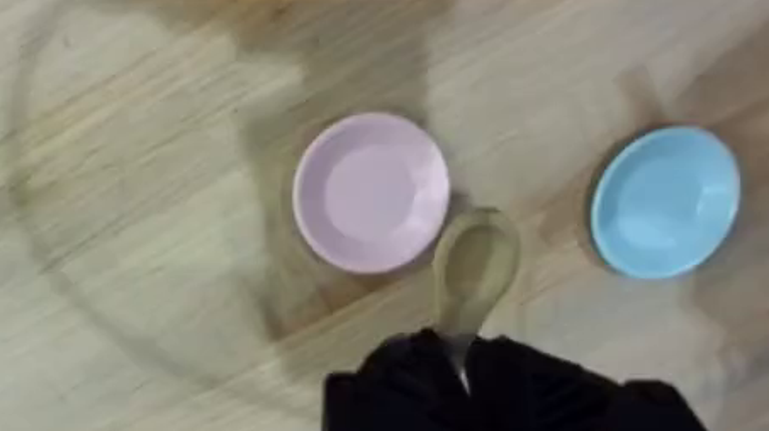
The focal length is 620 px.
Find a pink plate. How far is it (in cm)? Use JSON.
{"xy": [374, 182], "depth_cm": 31.4}
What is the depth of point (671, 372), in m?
0.369
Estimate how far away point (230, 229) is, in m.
0.321
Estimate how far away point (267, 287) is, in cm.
33.2
